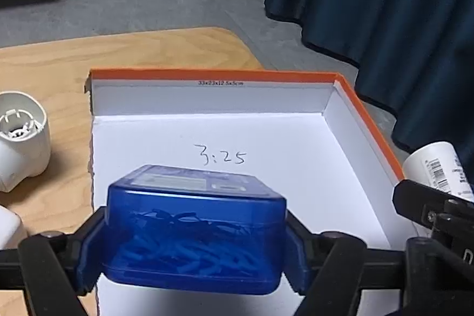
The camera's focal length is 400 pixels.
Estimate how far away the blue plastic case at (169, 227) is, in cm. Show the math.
Actual span ≈ 5.5 cm
Opposite edges: (104, 221), (285, 240)
Apparent span = sqrt((285 - 104)^2 + (240 - 221)^2) = 182 px
Depth = focal length * actual span / apparent span = 400 * 5.5 / 182 = 12.1 cm
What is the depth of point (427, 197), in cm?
15.4
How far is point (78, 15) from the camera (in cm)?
118.9
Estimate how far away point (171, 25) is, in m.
1.214
